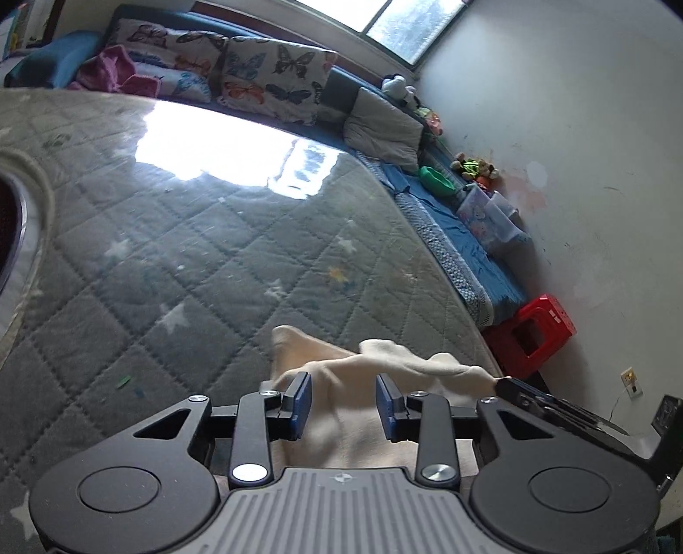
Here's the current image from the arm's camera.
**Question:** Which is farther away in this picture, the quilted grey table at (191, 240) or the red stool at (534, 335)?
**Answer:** The red stool lies farther out.

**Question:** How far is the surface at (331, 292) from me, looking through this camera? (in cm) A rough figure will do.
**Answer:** It's about 29cm away.

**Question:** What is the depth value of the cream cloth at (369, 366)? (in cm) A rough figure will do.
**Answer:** About 21cm from the camera.

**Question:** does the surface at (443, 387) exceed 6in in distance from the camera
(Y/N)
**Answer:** Y

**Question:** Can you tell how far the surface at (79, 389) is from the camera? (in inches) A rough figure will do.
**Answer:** The surface at (79, 389) sits about 5in away.

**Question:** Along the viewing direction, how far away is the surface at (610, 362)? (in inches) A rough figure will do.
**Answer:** 53in or so.

